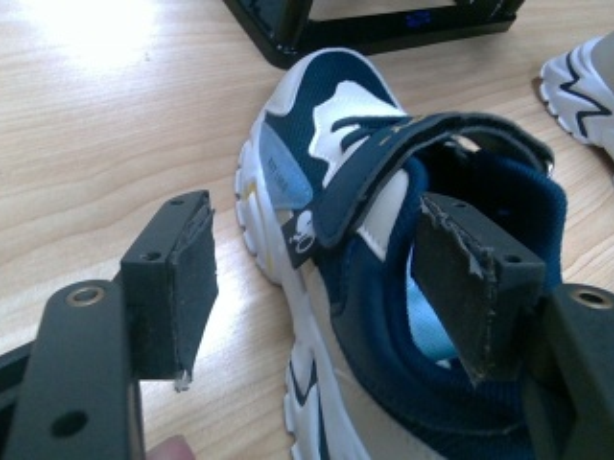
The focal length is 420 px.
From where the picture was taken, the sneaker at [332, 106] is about 18cm away.
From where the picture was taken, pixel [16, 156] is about 18cm away.
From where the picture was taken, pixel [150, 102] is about 22cm away.
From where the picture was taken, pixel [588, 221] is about 28cm away.
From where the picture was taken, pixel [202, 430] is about 15cm away.
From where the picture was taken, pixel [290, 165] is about 17cm away.
